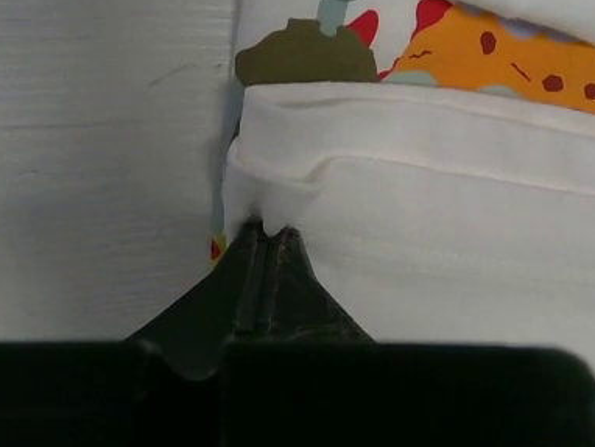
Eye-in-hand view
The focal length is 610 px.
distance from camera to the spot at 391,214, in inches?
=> About 6.1 inches
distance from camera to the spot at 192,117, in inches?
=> About 5.3 inches
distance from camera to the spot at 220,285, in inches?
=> About 4.1 inches
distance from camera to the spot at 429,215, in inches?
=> About 6.2 inches
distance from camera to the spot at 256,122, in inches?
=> About 5.4 inches
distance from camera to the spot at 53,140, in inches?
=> About 5.1 inches
